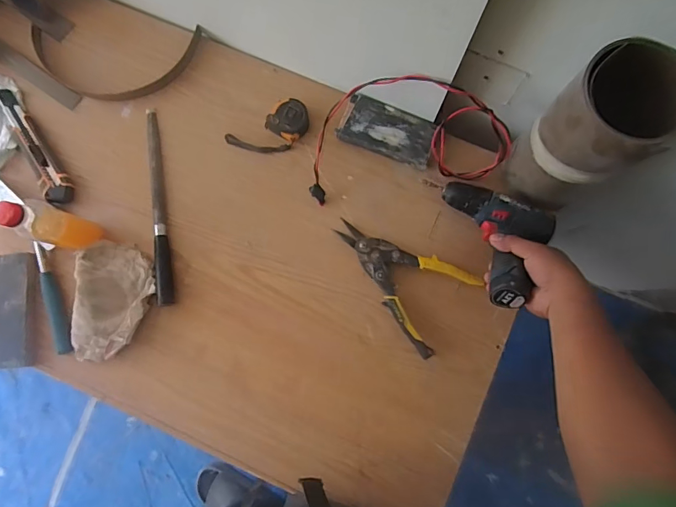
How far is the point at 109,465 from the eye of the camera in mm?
1207

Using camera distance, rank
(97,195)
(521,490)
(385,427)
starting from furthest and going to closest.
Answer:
(521,490)
(97,195)
(385,427)

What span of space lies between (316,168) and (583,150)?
14.20 inches

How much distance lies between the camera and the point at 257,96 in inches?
28.21

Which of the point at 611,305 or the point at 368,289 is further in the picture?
the point at 611,305

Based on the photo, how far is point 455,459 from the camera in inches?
24.50

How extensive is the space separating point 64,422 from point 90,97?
38.37 inches

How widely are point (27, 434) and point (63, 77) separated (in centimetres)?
104.1

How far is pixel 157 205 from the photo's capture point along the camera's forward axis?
2.264 ft

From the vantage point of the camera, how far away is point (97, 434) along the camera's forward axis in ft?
3.956

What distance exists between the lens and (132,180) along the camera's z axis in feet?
2.286

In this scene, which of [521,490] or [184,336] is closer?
[184,336]

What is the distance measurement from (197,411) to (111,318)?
19.2cm

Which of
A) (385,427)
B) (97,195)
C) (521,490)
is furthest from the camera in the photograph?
(521,490)

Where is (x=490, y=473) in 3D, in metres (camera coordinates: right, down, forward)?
(0.425, 0.611, 1.202)

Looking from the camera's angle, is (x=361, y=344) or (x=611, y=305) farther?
(x=611, y=305)

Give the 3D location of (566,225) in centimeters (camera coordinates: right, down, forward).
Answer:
(58.5, -7.1, 110.7)

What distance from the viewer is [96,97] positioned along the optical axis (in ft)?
2.388

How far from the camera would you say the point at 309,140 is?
70.1 centimetres

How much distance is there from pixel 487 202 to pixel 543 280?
0.508ft

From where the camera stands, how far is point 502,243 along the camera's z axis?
22.45 inches

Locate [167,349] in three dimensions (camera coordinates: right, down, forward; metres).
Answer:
(-0.260, 0.146, 0.659)

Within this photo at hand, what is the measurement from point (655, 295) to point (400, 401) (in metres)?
0.910
